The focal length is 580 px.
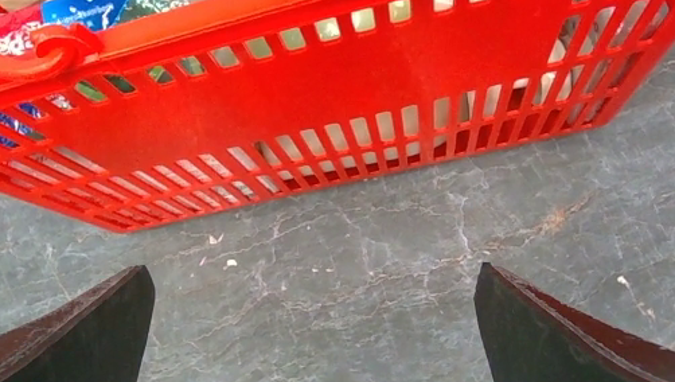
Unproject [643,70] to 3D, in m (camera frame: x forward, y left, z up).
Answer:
(0.333, -0.173, 0.068)

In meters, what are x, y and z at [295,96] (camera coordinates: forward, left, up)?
(0.292, 0.021, 0.047)

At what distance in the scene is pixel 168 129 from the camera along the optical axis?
303 mm

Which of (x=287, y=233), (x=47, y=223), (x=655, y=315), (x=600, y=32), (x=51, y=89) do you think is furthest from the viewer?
(x=47, y=223)

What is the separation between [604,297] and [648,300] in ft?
0.08

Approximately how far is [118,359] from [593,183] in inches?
14.07

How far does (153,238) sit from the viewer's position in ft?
1.48

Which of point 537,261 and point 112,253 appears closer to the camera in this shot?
point 537,261

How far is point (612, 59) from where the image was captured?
0.32m

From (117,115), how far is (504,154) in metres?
0.27

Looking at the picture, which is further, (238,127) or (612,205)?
(612,205)

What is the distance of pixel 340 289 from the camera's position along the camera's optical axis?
40.5cm

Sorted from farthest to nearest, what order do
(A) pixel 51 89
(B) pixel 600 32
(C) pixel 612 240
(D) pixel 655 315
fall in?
(C) pixel 612 240, (D) pixel 655 315, (B) pixel 600 32, (A) pixel 51 89

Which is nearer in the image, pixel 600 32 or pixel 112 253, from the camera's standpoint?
pixel 600 32

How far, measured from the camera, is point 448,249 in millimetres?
401

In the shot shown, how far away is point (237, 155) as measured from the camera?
35.4 centimetres

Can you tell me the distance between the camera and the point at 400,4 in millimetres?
256

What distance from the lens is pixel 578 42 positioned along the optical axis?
291 mm

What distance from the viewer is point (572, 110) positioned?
370 millimetres

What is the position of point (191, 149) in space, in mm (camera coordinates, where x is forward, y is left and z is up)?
(330, 83, 23)

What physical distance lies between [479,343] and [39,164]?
0.29 metres

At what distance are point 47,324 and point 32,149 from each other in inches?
9.03

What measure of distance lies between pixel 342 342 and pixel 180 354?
0.387 feet
